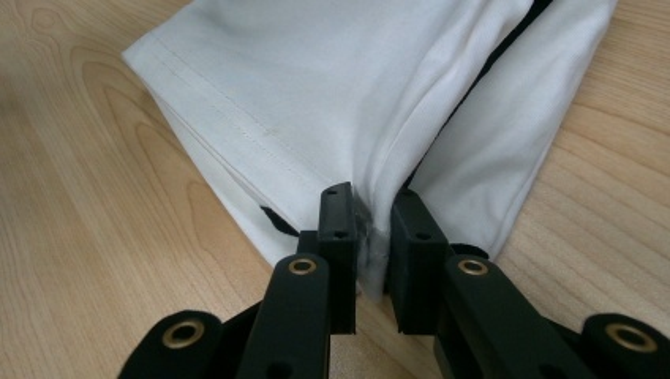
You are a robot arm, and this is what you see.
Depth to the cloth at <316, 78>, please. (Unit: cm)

16 cm

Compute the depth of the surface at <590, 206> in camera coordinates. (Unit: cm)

11 cm

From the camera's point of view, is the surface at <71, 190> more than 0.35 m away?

no

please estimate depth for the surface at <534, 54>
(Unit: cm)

13 cm

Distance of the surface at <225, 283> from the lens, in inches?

5 in

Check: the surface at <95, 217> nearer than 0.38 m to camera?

yes

